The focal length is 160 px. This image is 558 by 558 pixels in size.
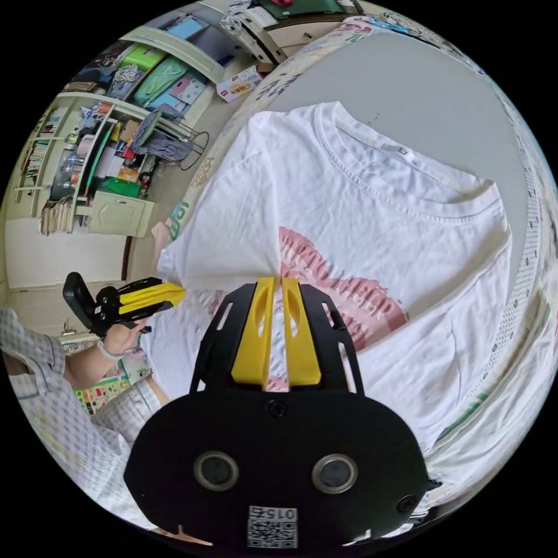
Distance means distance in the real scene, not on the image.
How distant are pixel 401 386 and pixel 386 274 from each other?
14.7 cm

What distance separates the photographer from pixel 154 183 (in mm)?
1468

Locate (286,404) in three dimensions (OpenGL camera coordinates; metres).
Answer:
(0.002, -0.040, -0.046)

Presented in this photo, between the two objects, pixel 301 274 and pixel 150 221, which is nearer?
pixel 301 274

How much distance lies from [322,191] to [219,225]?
17.7 centimetres

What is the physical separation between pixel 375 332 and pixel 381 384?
75 mm

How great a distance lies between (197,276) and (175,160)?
5.337 feet

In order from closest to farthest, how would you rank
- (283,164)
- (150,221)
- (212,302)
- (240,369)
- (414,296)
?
(240,369) < (414,296) < (283,164) < (212,302) < (150,221)

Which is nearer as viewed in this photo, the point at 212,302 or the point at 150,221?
the point at 212,302

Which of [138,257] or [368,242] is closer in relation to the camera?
[368,242]

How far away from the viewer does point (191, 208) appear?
0.327 m

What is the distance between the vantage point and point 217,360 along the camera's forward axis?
0.065m

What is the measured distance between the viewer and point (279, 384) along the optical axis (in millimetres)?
230

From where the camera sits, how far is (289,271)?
0.702ft

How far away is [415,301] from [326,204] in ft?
0.513

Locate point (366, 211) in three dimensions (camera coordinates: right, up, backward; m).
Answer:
(0.101, 0.086, -0.166)

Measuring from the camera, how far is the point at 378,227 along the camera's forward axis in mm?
162

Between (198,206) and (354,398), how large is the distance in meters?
0.358

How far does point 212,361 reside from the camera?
6.5 cm

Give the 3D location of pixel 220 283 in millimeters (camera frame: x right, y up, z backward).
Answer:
(-99, 2, -266)

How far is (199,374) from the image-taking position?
0.060 meters

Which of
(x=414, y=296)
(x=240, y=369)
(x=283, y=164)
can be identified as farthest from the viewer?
(x=283, y=164)

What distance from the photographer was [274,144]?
21.1cm
